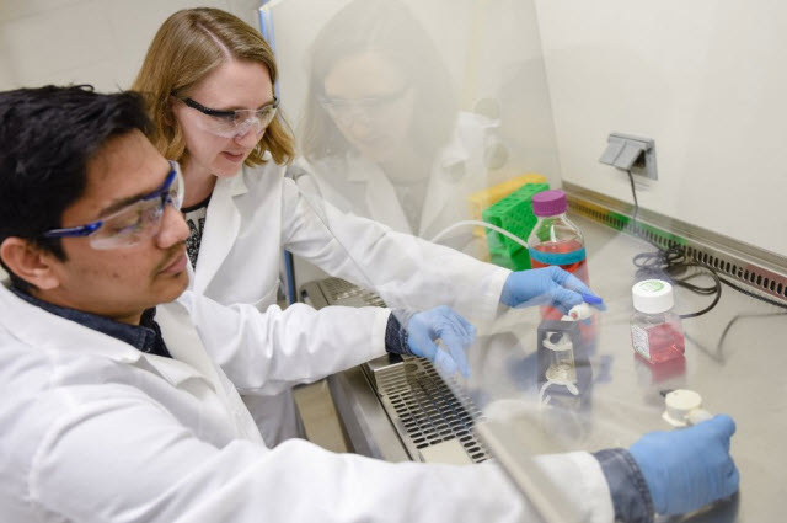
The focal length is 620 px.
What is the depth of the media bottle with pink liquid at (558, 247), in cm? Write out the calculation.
Opposite edges: (545, 190), (560, 318)
Real size ≈ 24.2 cm
Size in pixels = √((560 - 545)² + (318 - 190)²) = 129 px
Distance = focal length · real size / size in pixels = 620 · 24.2 / 129 = 116.3 cm
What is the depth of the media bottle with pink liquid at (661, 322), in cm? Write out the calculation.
Opposite edges: (644, 279), (663, 364)
Real size ≈ 12.8 cm
Size in pixels = √((663 - 644)² + (364 - 279)²) = 87 px
Distance = focal length · real size / size in pixels = 620 · 12.8 / 87 = 91.2 cm
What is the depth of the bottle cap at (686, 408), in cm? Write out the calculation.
Opposite edges: (661, 415), (711, 415)
Real size ≈ 6.3 cm
Size in pixels = 711 - 661 = 50 px
Distance = focal length · real size / size in pixels = 620 · 6.3 / 50 = 78.1 cm
